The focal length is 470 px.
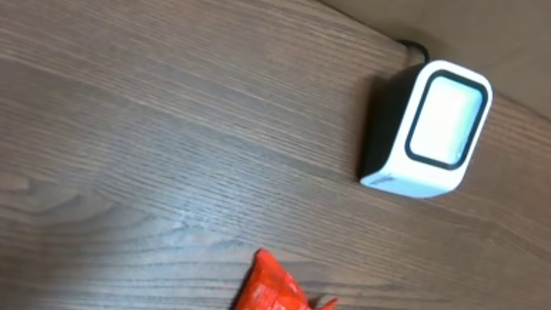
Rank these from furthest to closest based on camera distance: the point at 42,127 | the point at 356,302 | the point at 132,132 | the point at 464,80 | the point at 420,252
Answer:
the point at 420,252, the point at 356,302, the point at 464,80, the point at 132,132, the point at 42,127

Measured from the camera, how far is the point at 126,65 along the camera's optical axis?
1.337 ft

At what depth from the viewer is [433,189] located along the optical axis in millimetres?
459

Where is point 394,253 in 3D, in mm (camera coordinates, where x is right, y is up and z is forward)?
(127, -106, 492)

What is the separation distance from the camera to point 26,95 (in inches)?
14.69

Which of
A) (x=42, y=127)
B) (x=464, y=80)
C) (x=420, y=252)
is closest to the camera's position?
(x=42, y=127)

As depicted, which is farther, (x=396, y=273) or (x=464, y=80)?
(x=396, y=273)

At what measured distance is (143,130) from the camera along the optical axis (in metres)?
0.406

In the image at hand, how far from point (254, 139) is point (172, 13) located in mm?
136

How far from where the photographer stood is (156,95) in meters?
0.414

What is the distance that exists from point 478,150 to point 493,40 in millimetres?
133

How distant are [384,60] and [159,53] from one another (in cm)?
24.3

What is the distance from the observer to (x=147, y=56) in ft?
1.365

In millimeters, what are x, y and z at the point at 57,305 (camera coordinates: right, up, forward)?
(-176, -121, 360)

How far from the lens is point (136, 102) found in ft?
1.334

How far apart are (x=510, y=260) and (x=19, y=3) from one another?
0.580 meters

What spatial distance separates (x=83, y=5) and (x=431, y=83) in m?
0.311

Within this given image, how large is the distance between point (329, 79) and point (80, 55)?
238mm

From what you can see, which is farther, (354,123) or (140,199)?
(354,123)

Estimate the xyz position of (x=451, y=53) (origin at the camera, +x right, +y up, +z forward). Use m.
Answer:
(0.195, 0.111, 0.528)

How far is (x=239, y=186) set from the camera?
434 mm

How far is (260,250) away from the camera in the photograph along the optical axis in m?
0.433

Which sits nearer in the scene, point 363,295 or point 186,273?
point 186,273
